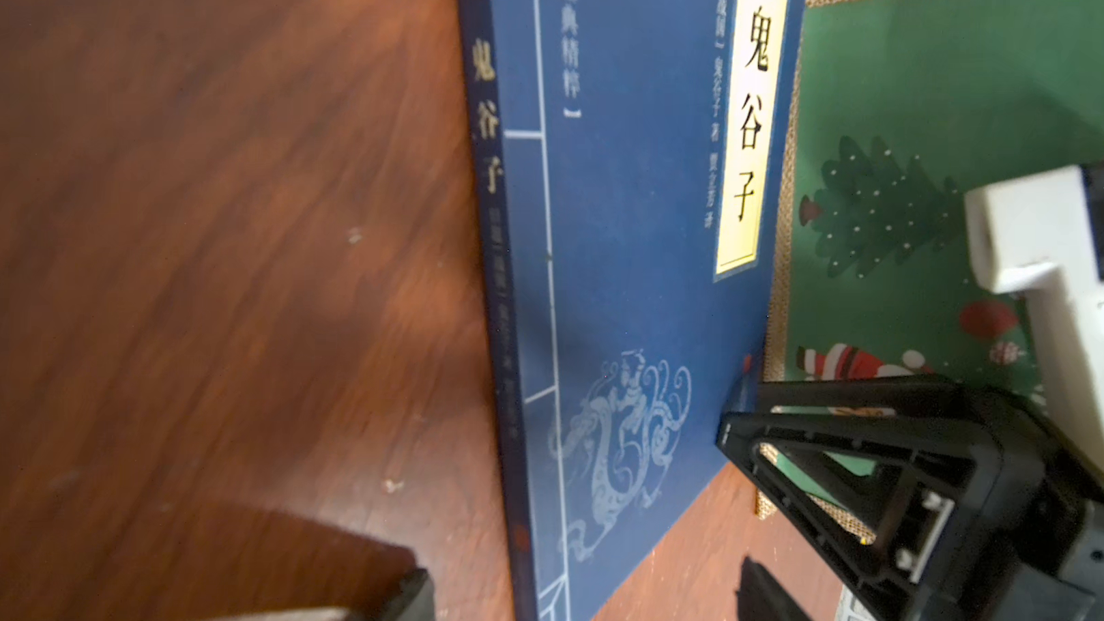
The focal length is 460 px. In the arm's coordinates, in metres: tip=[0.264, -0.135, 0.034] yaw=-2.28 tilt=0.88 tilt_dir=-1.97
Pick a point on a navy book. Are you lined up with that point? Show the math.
Navy book: at (632, 6)
Where the gripper would land if lowered straight down: (531, 534)
Error right in the picture ≈ 0.030 m
Error up in the picture ≈ 0.110 m
Picture right, in the arm's axes = (cos(yaw), sin(yaw)) = (cos(-2.28), sin(-2.28)) = (-0.651, -0.759)
Picture up, in the arm's axes = (-sin(yaw), cos(yaw)) = (0.759, -0.651)
Move = error right * picture right + error up * picture up = 0.030 * (-0.651, -0.759) + 0.110 * (0.759, -0.651) = (0.064, -0.094) m
Goal = tip + move = (0.264, -0.135) + (0.064, -0.094) = (0.328, -0.229) m
Length of the move = sqrt(0.064^2 + (-0.094)^2) = 0.114 m
Lined up (within 0.02 m)? 0.114 >= 0.02, so no
